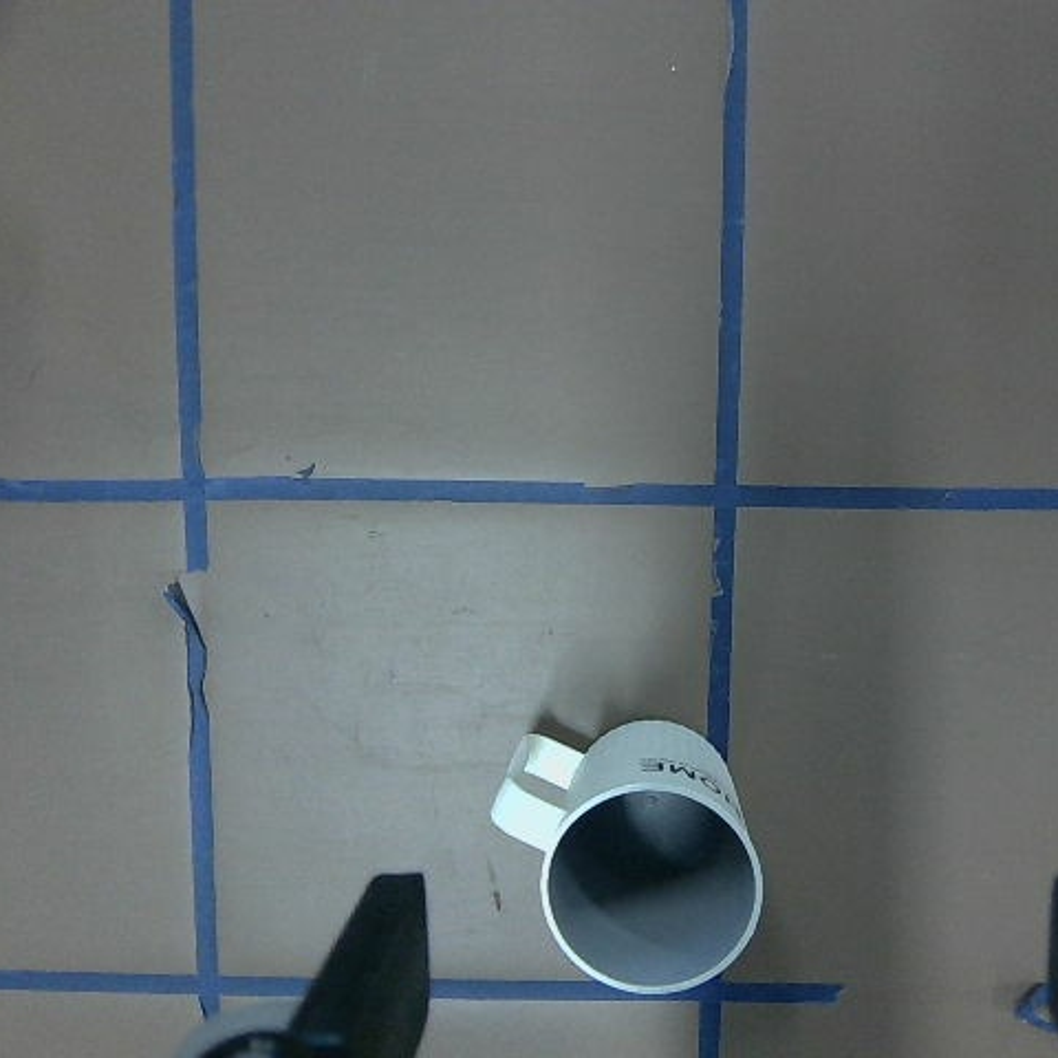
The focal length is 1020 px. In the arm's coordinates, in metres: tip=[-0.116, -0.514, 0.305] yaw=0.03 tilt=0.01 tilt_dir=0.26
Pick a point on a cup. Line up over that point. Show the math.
Cup: at (629, 858)
Where the gripper would land: (676, 588)
Offset right in the image ≈ -0.024 m
Offset up in the image ≈ -0.126 m
Image right, in the arm's axes = (cos(yaw), sin(yaw)) = (cos(0.03), sin(0.03)) = (1.000, 0.030)
Image up, in the arm's axes = (-sin(yaw), cos(yaw)) = (-0.030, 1.000)
Move = offset right × image right + offset up × image up = -0.024 × (1.000, 0.030) + (-0.126) × (-0.030, 1.000) = (-0.020, -0.127) m
Goal = tip + move = (-0.116, -0.514) + (-0.020, -0.127) = (-0.136, -0.641) m
Length of the move = √((-0.020)² + (-0.127)²) = 0.129 m
Lined up before moving (within 0.02 m)? 0.129 ≥ 0.02, so no
